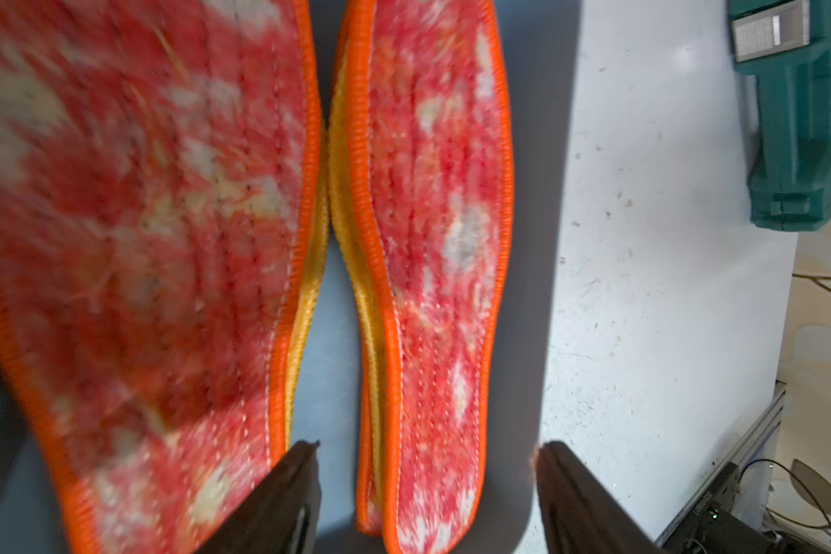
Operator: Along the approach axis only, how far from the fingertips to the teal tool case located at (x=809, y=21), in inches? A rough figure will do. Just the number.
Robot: 9
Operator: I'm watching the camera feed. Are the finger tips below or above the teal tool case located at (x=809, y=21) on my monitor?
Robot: Below.
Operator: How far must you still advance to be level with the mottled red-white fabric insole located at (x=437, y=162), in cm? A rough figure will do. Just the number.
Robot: 6
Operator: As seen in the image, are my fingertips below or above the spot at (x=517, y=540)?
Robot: Above.
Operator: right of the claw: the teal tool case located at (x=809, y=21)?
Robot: Yep.
